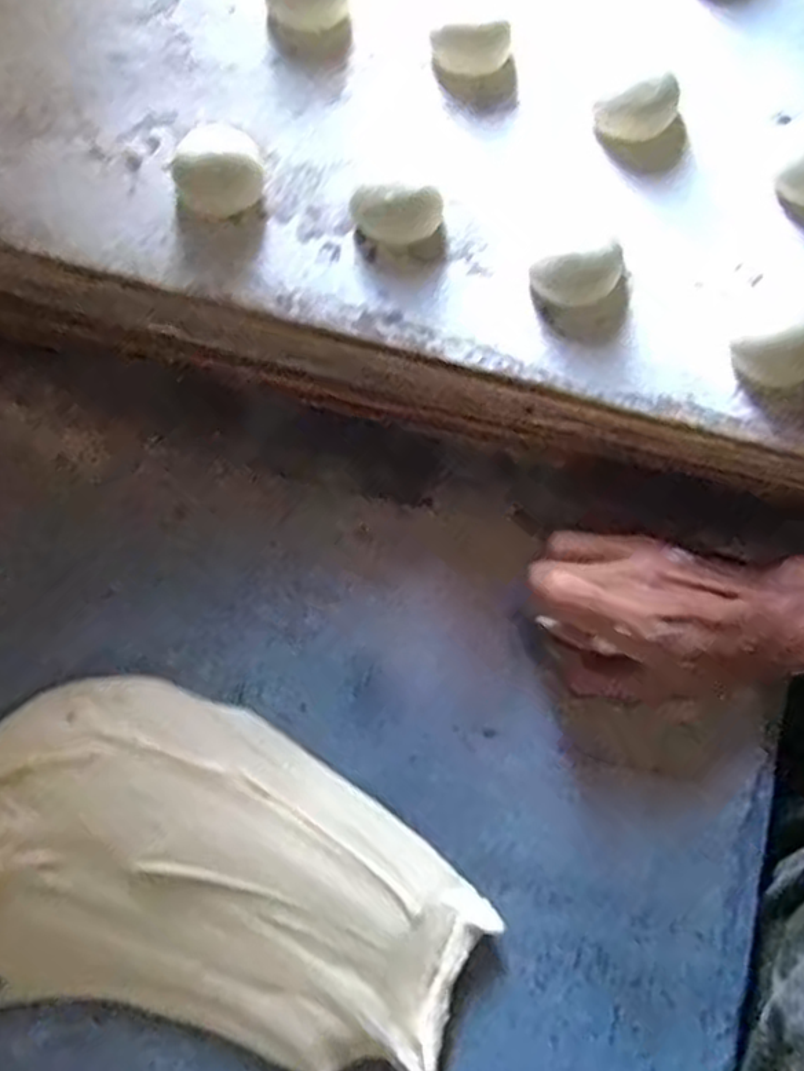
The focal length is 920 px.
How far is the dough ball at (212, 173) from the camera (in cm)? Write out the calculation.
Edge pixels: (217, 123), (217, 222)
Physical span: about 4.7 cm
Span in the image = 222 - 123 = 99 px
Distance = focal length * physical span / span in the image = 920 * 4.7 / 99 = 43.7 cm
